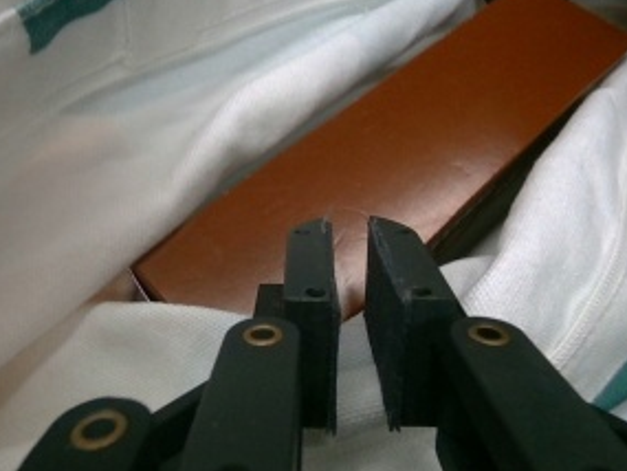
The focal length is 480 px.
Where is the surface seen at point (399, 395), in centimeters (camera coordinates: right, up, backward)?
(1.4, -2.7, -8.0)

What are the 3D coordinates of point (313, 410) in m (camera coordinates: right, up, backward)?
(0.000, -0.029, -0.079)

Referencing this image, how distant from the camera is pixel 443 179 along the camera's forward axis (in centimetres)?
15.1

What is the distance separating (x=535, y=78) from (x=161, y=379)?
0.159 meters

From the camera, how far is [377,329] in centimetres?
9.3

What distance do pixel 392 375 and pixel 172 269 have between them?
7.5 cm

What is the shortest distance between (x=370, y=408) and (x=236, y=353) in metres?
0.037

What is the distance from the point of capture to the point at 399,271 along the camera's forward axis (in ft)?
0.278

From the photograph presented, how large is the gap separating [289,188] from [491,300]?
0.211 feet

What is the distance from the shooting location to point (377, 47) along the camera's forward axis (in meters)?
0.192

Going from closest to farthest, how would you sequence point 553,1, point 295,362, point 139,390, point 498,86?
point 295,362, point 139,390, point 498,86, point 553,1

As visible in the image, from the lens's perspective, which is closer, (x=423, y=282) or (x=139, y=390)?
(x=423, y=282)

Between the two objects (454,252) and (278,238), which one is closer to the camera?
(278,238)

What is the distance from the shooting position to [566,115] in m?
0.171

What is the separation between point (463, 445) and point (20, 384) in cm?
12.8

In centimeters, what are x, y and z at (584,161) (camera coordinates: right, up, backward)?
(8.9, 2.4, -15.9)

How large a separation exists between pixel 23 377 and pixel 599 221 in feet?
0.607

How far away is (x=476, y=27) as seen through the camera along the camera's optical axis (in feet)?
0.603

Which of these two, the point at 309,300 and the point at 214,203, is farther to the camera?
the point at 214,203

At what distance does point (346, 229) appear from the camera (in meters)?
0.131

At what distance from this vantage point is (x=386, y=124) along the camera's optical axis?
161 mm

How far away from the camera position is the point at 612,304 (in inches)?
5.82

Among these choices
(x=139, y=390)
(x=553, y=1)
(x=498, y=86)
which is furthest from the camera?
(x=553, y=1)
